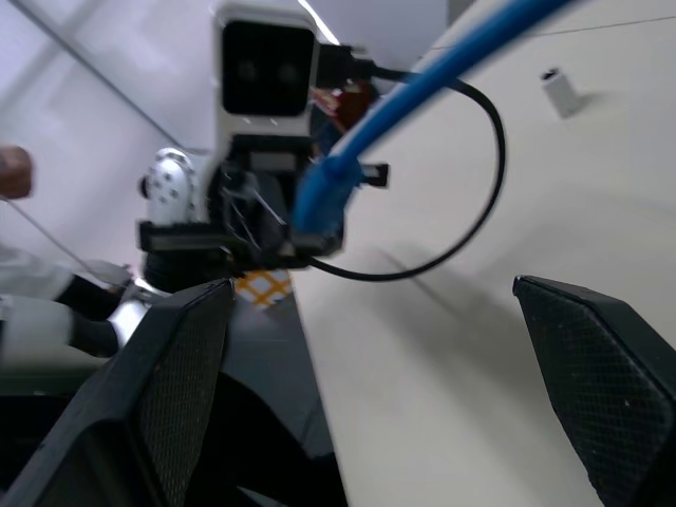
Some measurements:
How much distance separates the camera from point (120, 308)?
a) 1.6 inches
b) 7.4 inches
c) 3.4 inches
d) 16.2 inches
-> d
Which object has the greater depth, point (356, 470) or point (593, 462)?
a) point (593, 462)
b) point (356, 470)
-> b
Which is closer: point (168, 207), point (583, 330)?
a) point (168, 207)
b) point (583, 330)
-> b
